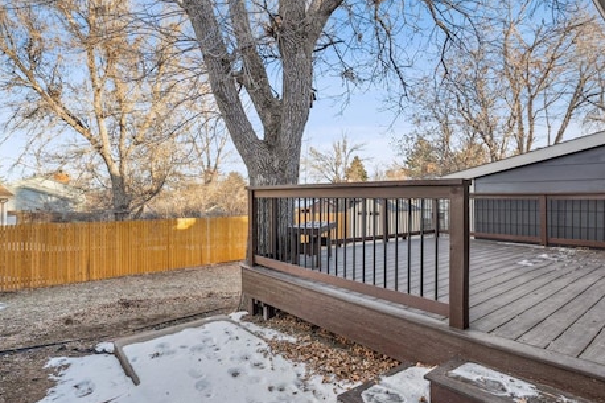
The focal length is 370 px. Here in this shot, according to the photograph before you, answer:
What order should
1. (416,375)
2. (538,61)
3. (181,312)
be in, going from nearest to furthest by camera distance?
(416,375) → (181,312) → (538,61)

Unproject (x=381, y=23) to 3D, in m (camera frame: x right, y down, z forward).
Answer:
(1.13, -2.56, 5.40)

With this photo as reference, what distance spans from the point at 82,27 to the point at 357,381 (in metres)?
11.2

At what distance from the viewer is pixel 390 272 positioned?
13.6 feet

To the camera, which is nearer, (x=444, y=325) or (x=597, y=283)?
(x=444, y=325)

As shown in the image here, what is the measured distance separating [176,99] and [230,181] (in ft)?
24.1

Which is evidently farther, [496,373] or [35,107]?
[35,107]

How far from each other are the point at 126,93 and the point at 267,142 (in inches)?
308

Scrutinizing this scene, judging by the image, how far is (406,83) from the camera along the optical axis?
6.00 metres

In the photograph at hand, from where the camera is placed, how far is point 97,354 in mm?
3560

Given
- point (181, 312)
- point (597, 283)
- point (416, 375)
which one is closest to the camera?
point (416, 375)

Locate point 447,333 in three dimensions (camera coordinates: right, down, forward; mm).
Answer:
(924, 848, 2324)

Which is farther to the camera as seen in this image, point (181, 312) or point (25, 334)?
point (181, 312)

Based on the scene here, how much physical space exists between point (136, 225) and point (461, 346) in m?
8.34

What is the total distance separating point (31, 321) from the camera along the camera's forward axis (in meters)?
5.02

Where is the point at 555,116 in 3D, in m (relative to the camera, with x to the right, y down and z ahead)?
(9.52, -3.15, 13.99)

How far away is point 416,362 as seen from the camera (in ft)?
8.17

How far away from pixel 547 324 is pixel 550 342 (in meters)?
0.36

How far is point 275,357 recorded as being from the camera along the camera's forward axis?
3071mm

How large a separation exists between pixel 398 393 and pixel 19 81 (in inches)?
477

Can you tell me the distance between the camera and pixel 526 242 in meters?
6.43

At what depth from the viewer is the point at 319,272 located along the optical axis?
3500mm

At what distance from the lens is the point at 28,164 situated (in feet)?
35.0
